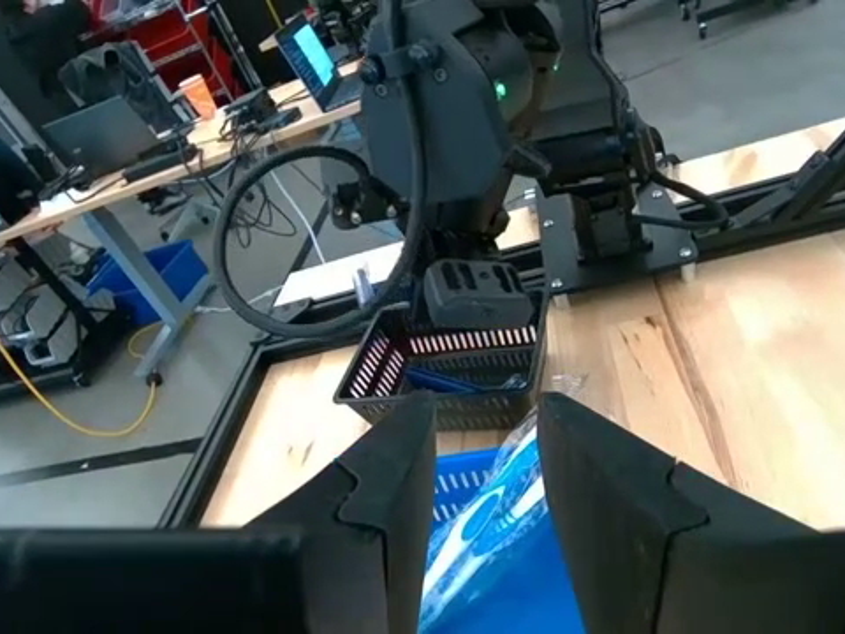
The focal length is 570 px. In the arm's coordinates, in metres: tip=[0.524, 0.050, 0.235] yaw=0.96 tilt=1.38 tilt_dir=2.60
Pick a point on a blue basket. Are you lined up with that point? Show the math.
Blue basket: at (525, 587)
Going straight down, the gripper lands: below the image
Error right in the image ~ -0.039 m
Error up in the image ~ 0.112 m
Image right, in the arm's axes = (cos(yaw), sin(yaw)) = (cos(0.96), sin(0.96)) = (0.574, 0.819)
Image up, in the arm's axes = (-sin(yaw), cos(yaw)) = (-0.819, 0.574)
Move = error right * image right + error up * image up = -0.039 * (0.574, 0.819) + 0.112 * (-0.819, 0.574) = (-0.114, 0.032) m
Goal = tip + move = (0.524, 0.050) + (-0.114, 0.032) = (0.410, 0.082) m
Length of the move = sqrt((-0.114)**2 + 0.032**2) = 0.118 m
Lined up (within 0.02 m)? 0.118 >= 0.02, so no
